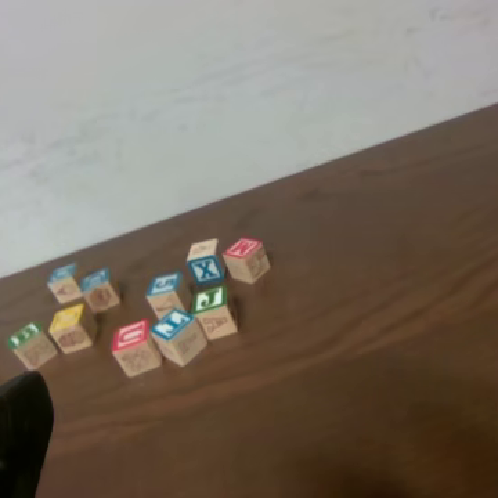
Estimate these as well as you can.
<question>More than 2 cm wide: is that true of the block located at (177,332)?</question>
<answer>Yes.</answer>
